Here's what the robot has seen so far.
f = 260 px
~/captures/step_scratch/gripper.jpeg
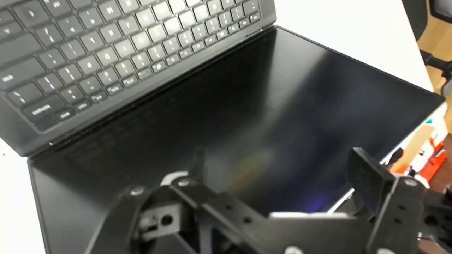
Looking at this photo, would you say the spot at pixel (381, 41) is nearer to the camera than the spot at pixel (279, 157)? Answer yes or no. No.
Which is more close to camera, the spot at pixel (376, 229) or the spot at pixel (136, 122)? Of the two, the spot at pixel (376, 229) and the spot at pixel (136, 122), the one nearest the camera is the spot at pixel (376, 229).
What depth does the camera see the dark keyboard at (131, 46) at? The range from the camera to the dark keyboard at (131, 46) is 27 centimeters.
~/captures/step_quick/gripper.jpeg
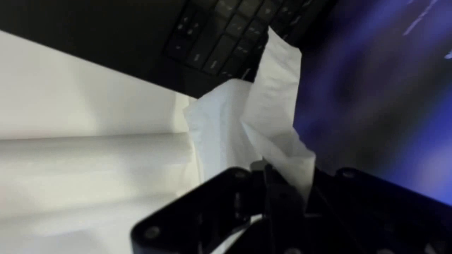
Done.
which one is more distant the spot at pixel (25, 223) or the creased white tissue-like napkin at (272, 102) As for the spot at pixel (25, 223) and the creased white tissue-like napkin at (272, 102), the farther away is the spot at pixel (25, 223).
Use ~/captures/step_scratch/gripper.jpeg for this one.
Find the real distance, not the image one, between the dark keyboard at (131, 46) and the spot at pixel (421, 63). As the crow flies, the dark keyboard at (131, 46) to the spot at pixel (421, 63) is 76 centimeters.
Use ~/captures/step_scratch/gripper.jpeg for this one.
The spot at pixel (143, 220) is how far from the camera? The spot at pixel (143, 220) appears at a camera distance of 10 centimeters.
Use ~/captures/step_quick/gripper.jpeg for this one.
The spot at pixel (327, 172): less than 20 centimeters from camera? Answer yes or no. No.
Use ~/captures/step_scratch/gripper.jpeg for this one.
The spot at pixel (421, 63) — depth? The spot at pixel (421, 63) sits 70 centimeters from the camera.
